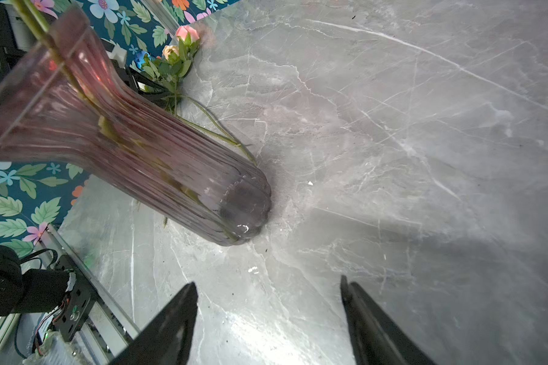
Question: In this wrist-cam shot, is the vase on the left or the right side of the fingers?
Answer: left

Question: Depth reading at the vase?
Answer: 3.7 inches

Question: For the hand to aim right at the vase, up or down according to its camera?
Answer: up

